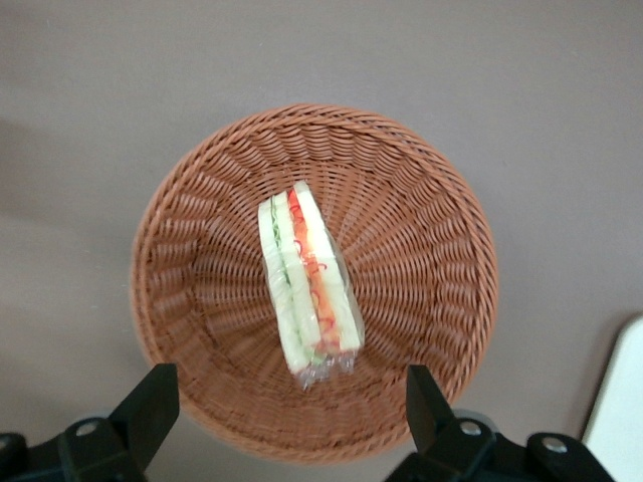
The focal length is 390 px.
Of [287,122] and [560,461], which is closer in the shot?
[560,461]

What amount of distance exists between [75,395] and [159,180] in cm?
22.4

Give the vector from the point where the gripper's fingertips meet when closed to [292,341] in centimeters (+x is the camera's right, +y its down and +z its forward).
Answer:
(-0.9, 1.1, 9.3)

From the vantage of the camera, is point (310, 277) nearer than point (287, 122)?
Yes

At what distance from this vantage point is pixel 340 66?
341 mm

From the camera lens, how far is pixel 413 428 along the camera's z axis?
0.14m

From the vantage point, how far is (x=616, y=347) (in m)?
0.37

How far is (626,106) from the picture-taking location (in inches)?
13.61

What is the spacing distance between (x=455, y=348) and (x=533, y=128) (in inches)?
8.21

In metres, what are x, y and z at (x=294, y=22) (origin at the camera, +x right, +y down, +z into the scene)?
(-0.026, -0.194, 0.336)

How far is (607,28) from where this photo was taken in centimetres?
33.8

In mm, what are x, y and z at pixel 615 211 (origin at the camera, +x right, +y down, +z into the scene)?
(268, -32, 356)

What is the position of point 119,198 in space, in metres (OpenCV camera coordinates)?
(-0.187, -0.044, 0.353)

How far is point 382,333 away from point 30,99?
375 mm

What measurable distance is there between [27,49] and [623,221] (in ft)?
1.82

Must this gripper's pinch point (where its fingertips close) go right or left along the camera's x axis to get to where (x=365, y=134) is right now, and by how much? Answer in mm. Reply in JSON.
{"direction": "right", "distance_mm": 43}

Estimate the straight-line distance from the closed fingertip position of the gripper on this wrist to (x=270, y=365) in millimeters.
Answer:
207

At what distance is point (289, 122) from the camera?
291mm

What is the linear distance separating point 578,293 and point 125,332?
1.409ft

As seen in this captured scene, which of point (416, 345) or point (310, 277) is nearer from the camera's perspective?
point (310, 277)

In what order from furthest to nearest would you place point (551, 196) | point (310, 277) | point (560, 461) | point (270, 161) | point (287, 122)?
point (551, 196) > point (270, 161) > point (287, 122) > point (310, 277) > point (560, 461)

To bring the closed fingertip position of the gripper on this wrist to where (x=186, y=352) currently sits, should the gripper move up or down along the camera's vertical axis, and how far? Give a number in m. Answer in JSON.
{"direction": "down", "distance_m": 0.040}

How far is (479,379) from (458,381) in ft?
0.24

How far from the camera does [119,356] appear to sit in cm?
37.0

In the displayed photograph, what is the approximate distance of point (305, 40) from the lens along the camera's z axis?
338mm

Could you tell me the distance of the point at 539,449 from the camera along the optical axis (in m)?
0.09

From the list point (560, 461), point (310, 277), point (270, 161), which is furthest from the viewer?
point (270, 161)
